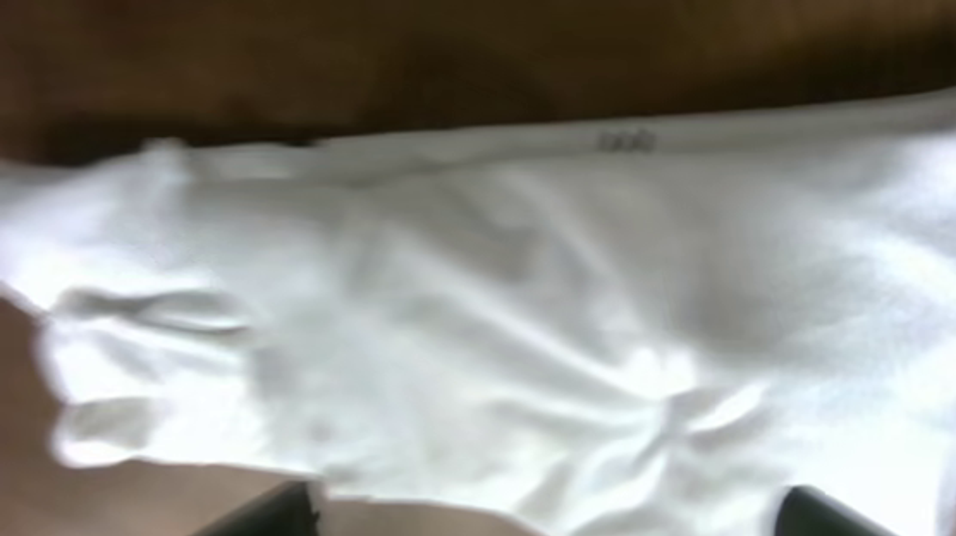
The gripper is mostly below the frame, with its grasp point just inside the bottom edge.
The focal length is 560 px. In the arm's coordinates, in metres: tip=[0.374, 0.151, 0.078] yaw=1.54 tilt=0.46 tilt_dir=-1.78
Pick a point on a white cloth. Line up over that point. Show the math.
White cloth: pixel (587, 327)
Where the gripper would land: (668, 342)
Offset right in the image ≈ -0.026 m
Offset up in the image ≈ 0.000 m
Image right, in the arm's axes = (cos(yaw), sin(yaw)) = (cos(1.54), sin(1.54)) = (0.031, 1.000)
Image up, in the arm's axes = (-sin(yaw), cos(yaw)) = (-1.000, 0.031)
Move = offset right × image right + offset up × image up = -0.026 × (0.031, 1.000) + 0.000 × (-1.000, 0.031) = (-0.001, -0.026) m
New position = tip + move = (0.374, 0.151) + (-0.001, -0.026) = (0.373, 0.125) m
Distance to move = √((-0.001)² + (-0.026)²) = 0.026 m
Lined up before the move (within 0.02 m)? 0.026 ≥ 0.02, so no
